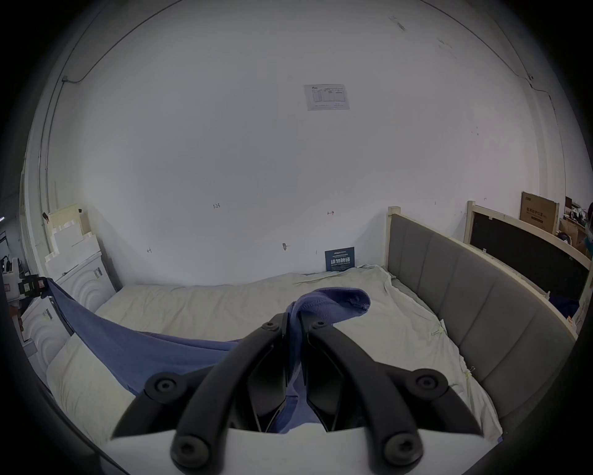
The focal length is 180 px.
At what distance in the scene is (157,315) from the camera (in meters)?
0.686

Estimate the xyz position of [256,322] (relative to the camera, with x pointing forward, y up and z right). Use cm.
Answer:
(65.9, -34.5, -16.6)

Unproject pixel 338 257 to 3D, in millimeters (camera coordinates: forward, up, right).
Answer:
(1008, -112, 245)

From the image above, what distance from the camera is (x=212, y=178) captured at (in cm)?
84.5

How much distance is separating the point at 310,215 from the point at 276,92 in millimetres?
701

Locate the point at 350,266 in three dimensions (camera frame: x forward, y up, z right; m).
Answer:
(1.028, -0.173, 0.325)

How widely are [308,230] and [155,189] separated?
992 mm

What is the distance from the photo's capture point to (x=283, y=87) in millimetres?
698

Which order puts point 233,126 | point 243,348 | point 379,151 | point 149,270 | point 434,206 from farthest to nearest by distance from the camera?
point 149,270 > point 434,206 > point 379,151 > point 233,126 > point 243,348

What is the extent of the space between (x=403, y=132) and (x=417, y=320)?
96.9 centimetres

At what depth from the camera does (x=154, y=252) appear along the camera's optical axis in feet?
3.180

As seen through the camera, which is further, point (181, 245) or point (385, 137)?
point (181, 245)

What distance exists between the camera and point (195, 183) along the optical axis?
847 mm

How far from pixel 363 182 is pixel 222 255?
903mm

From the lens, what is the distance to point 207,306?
78.0 cm

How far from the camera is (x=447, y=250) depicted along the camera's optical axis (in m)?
0.440

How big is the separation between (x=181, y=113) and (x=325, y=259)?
1.233m

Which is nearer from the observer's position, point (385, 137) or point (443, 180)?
point (385, 137)

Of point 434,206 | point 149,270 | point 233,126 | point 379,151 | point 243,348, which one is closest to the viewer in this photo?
point 243,348

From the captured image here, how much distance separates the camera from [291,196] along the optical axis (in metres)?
0.892

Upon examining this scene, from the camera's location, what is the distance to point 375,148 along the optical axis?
0.814 meters

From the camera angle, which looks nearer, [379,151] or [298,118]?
[298,118]

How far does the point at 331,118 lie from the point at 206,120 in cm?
67.0
